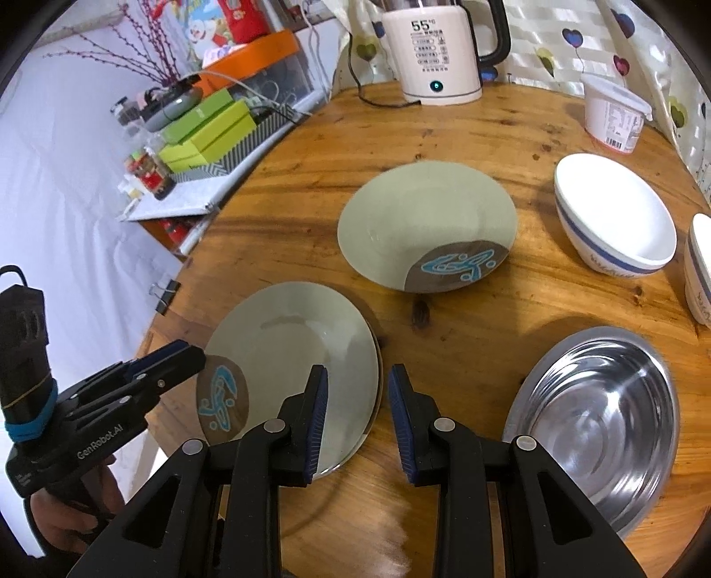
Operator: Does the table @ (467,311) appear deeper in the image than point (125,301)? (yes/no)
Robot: no
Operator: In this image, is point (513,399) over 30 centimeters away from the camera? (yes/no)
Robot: no
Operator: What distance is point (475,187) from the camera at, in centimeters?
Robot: 21.0 centimeters
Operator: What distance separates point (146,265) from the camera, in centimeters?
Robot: 88.4 centimeters
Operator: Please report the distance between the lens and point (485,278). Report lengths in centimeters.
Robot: 18.6 centimeters
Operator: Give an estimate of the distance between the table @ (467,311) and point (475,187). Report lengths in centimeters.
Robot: 11.5 centimeters
